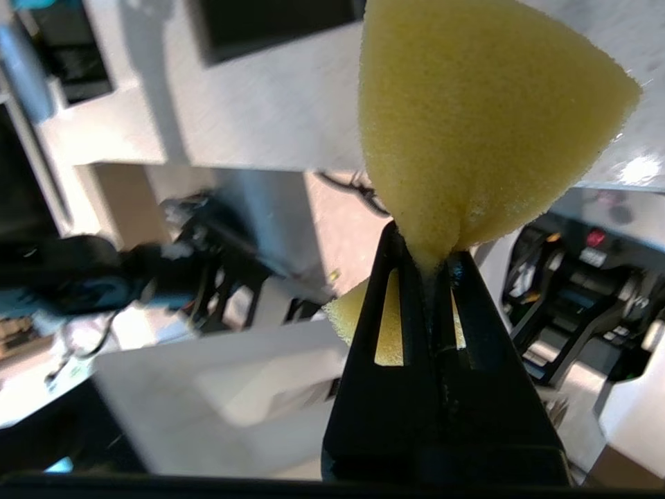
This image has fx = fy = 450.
larger camera distance the sponge @ (480, 117) or the surface at (14, 41): the surface at (14, 41)
the surface at (106, 254) z-depth: 54.4 centimetres
camera-to-surface at (25, 275) distance: 47.3 centimetres
